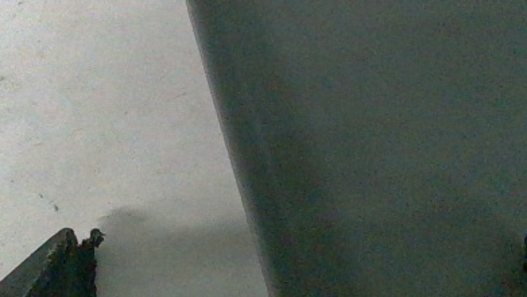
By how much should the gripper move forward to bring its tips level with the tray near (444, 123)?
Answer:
2.9 centimeters along the approach axis.
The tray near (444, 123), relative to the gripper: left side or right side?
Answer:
Right, no doubt.
